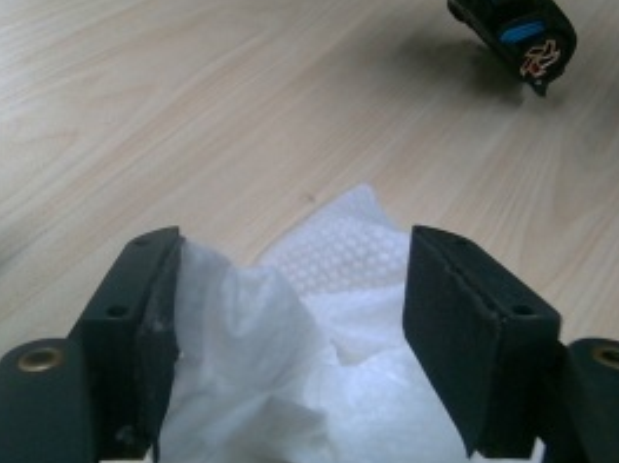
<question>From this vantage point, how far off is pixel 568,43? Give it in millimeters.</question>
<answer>235</answer>
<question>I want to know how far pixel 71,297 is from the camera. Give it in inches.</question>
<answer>5.9</answer>
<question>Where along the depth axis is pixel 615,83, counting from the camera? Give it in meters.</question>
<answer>0.282</answer>
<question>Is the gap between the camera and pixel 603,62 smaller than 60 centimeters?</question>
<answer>yes</answer>
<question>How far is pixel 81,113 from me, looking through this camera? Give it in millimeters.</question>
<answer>198</answer>
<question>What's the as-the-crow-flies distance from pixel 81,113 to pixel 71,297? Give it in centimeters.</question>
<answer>8.6</answer>
